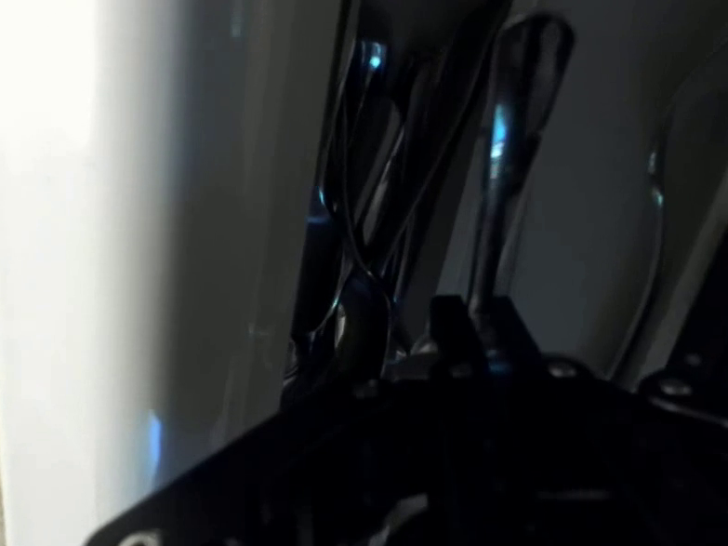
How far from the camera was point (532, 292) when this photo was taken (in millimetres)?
273

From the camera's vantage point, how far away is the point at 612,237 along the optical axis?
0.254m

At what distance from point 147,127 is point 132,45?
0.011 meters

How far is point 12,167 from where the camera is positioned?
9.8 centimetres

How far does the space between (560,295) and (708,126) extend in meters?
0.081

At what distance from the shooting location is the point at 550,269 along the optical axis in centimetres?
26.7

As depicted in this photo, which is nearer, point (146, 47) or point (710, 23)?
point (146, 47)

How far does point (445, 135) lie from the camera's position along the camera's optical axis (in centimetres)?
24.0

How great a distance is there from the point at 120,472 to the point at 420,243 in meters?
0.161

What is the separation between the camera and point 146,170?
0.310 feet

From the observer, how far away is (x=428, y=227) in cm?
25.8

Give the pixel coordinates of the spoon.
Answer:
(508, 127)

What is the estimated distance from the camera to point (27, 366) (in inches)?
4.49

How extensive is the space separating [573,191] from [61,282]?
0.195 metres

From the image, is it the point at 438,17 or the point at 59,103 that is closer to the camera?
the point at 59,103

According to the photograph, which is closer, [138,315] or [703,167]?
[138,315]

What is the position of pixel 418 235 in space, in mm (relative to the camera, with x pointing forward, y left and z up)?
(259, -21, 14)

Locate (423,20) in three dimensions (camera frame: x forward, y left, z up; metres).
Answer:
(0.233, -0.020, 0.087)
